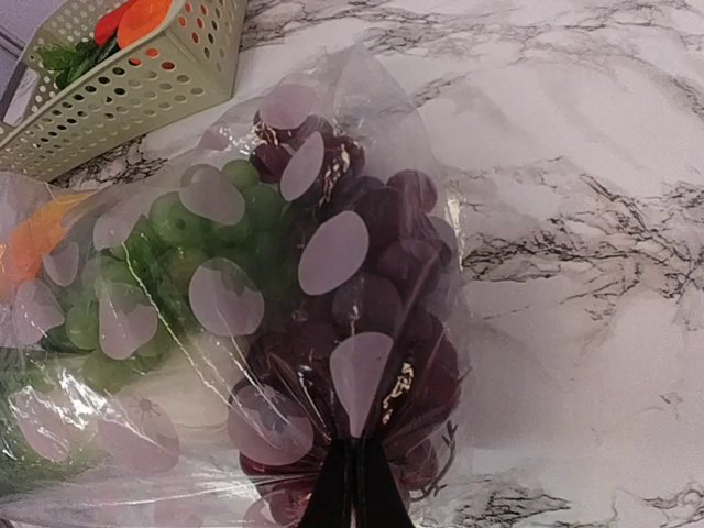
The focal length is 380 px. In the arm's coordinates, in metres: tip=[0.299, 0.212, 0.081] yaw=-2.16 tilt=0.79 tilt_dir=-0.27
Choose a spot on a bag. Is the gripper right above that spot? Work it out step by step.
Bag: at (155, 352)
Spot straight below the gripper: (352, 450)
Error right in the picture ≈ -0.065 m
Error up in the picture ≈ 0.025 m
Picture right, in the arm's axes = (cos(yaw), sin(yaw)) = (cos(-2.16), sin(-2.16)) = (-0.556, -0.831)
Picture up, in the arm's axes = (-sin(yaw), cos(yaw)) = (0.831, -0.556)
Move = error right × picture right + error up × picture up = -0.065 × (-0.556, -0.831) + 0.025 × (0.831, -0.556) = (0.057, 0.040) m
New position = tip + move = (0.299, 0.212) + (0.057, 0.040) = (0.356, 0.252) m
Distance to move = √(0.057² + 0.040²) = 0.070 m
Lined up (within 0.02 m)? 0.070 ≥ 0.02, so no
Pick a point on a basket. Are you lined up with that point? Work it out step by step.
Basket: at (177, 72)
Spot straight below the gripper: (352, 450)
Error right in the picture ≈ -0.116 m
Error up in the picture ≈ 0.192 m
Picture right, in the arm's axes = (cos(yaw), sin(yaw)) = (cos(-2.16), sin(-2.16)) = (-0.556, -0.831)
Picture up, in the arm's axes = (-sin(yaw), cos(yaw)) = (0.831, -0.556)
Move = error right × picture right + error up × picture up = -0.116 × (-0.556, -0.831) + 0.192 × (0.831, -0.556) = (0.224, -0.010) m
New position = tip + move = (0.299, 0.212) + (0.224, -0.010) = (0.523, 0.202) m
Distance to move = √(0.224² + (-0.010)²) = 0.224 m
Lined up (within 0.02 m)? 0.224 ≥ 0.02, so no
